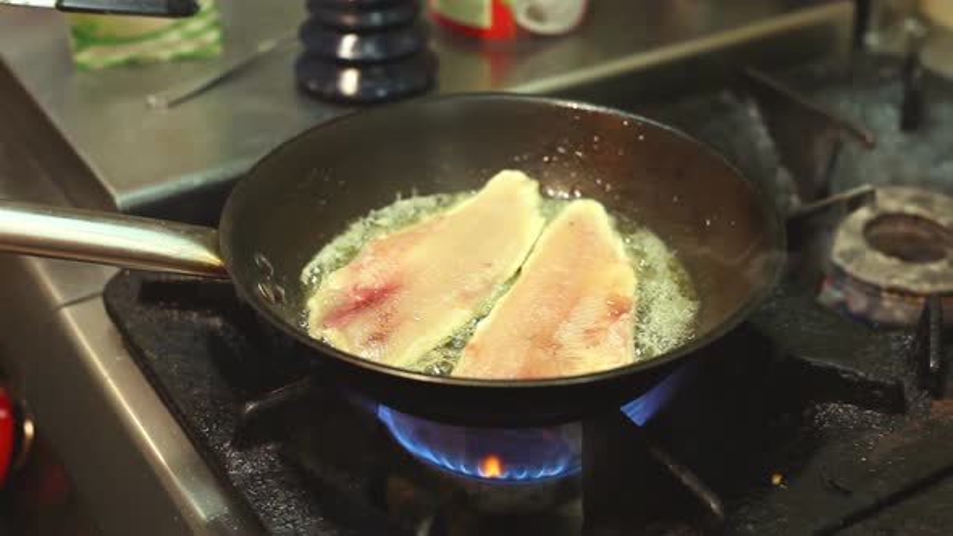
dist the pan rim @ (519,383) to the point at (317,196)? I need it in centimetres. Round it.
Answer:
23 cm.
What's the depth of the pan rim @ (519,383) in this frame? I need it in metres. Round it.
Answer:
0.66 m.
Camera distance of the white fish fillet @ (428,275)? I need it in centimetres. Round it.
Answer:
82 cm.
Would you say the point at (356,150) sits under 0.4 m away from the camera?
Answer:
No.
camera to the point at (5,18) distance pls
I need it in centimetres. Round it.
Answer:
107 cm.
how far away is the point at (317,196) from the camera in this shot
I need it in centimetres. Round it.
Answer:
85 cm.
